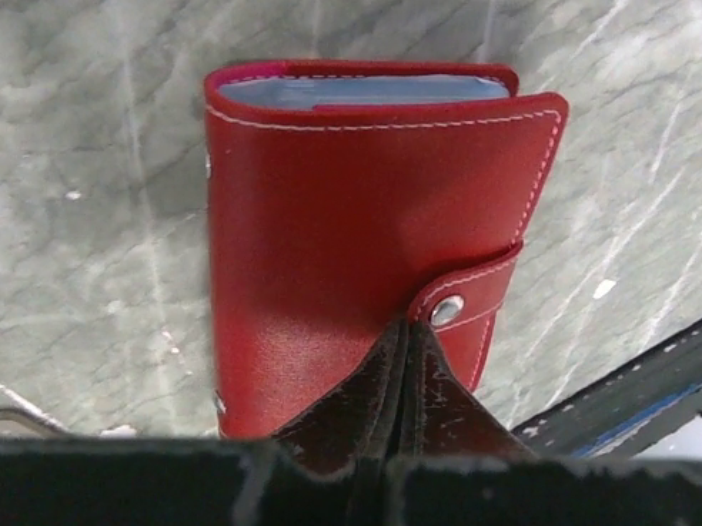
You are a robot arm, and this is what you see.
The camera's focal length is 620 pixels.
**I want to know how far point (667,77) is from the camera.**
0.167 m

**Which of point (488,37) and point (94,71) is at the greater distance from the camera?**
point (488,37)

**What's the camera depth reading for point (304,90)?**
0.123 m

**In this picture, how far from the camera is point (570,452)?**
0.329 m

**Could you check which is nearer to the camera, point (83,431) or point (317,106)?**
point (317,106)

